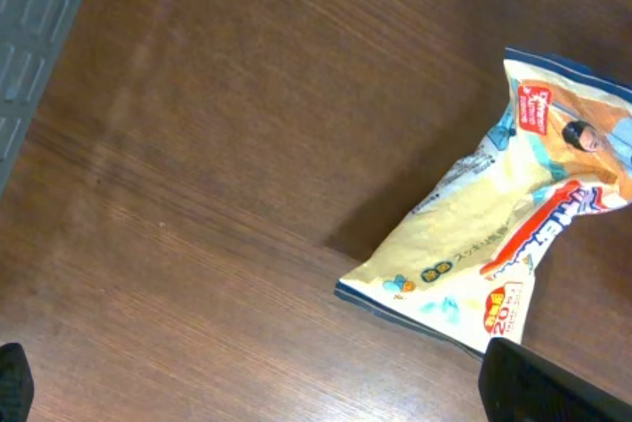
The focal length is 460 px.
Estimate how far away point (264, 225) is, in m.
0.32
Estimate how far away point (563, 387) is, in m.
0.07
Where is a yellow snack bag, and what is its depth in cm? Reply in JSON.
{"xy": [583, 147], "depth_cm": 23.4}
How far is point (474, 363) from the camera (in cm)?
33.4
